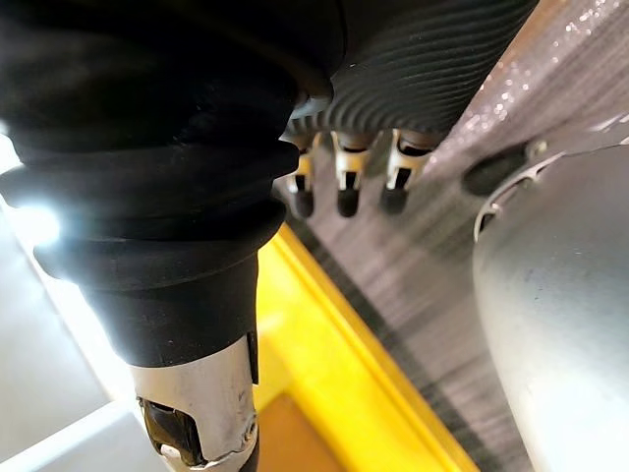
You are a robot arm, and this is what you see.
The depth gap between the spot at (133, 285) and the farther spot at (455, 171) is 48 centimetres.
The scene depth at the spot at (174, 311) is 7 centimetres.
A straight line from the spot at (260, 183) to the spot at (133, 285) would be 3 centimetres long.
